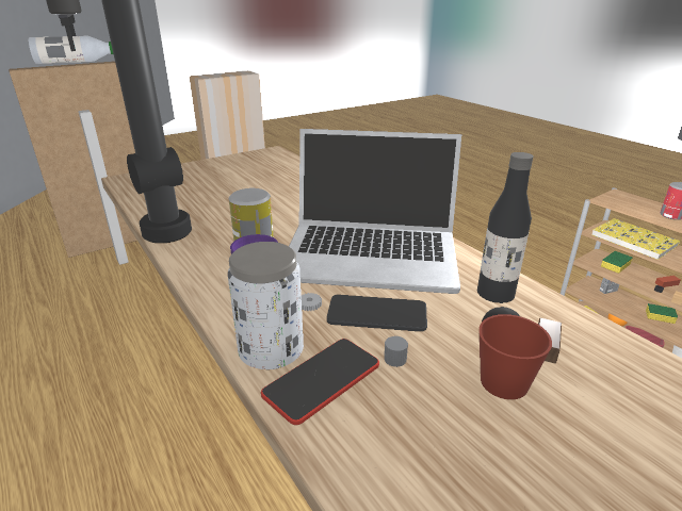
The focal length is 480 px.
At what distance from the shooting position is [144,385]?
1.85 meters

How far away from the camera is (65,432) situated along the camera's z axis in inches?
65.28

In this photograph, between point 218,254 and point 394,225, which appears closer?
point 218,254

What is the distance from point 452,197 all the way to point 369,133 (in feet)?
0.66

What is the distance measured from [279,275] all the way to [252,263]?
0.126 feet

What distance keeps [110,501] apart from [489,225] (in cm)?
139.2

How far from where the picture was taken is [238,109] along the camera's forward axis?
2551 mm

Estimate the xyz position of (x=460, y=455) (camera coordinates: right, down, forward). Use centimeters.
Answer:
(12.9, 21.4, 51.8)

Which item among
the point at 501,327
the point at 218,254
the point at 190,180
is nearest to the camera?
the point at 501,327

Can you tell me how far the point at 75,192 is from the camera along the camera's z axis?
2.59 meters

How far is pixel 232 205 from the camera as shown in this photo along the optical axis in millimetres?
848

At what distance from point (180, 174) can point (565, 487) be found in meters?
0.78

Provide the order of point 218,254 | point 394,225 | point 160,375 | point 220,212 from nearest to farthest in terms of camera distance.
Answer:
point 218,254
point 394,225
point 220,212
point 160,375

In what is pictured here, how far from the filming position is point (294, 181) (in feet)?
4.04

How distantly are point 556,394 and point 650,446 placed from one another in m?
0.11

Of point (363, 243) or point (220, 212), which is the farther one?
point (220, 212)

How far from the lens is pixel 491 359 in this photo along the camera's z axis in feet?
1.85

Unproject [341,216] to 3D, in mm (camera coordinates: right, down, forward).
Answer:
(1, -78, 973)

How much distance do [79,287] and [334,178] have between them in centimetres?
200.7

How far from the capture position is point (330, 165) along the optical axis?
950mm

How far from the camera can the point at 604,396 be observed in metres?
0.59

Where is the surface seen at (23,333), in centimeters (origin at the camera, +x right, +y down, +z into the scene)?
(-139.3, 34.4, 212.5)
